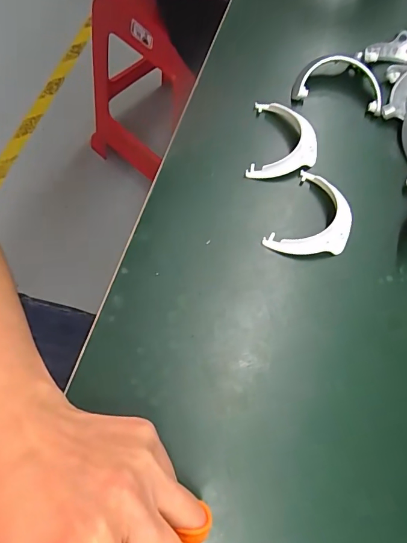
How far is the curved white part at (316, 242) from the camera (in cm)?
28.4
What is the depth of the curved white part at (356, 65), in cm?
33.5
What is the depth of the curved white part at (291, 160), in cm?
30.9
